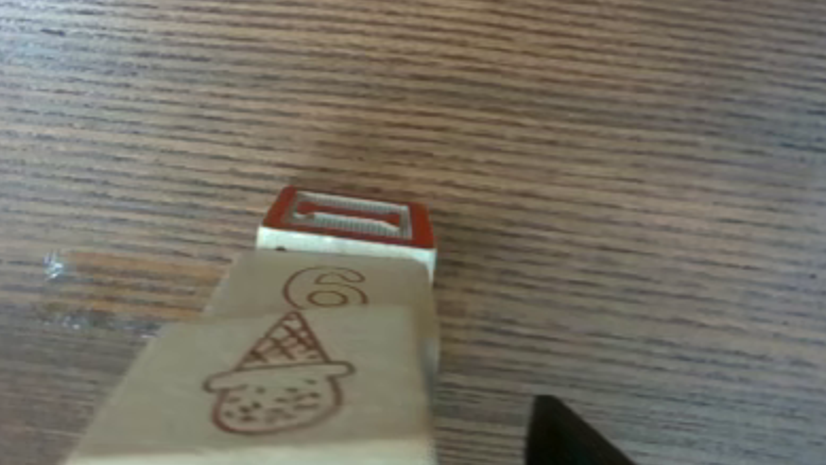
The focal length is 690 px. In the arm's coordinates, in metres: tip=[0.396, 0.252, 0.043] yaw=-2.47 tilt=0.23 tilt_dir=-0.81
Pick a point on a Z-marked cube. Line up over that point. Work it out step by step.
Z-marked cube: at (253, 455)
Spot straight below the gripper: (364, 288)
Gap right in the image ~ -0.008 m
Gap up in the image ~ 0.018 m (as if seen from straight overhead; perspective puts the point's pixel below the landing spot)
Image right, in the arm's axes = (cos(yaw), sin(yaw)) = (cos(-2.47), sin(-2.47)) = (-0.783, -0.622)
Image up, in the arm's axes = (-sin(yaw), cos(yaw)) = (0.622, -0.783)
Move = gap right * image right + gap up * image up = -0.008 * (-0.783, -0.622) + 0.018 * (0.622, -0.783) = (0.017, -0.009) m
New position = tip + move = (0.396, 0.252) + (0.017, -0.009) = (0.413, 0.243) m
Distance to move = sqrt(0.017**2 + (-0.009)**2) = 0.019 m
Already lined up (within 0.02 m)? 0.019 < 0.02, so yes
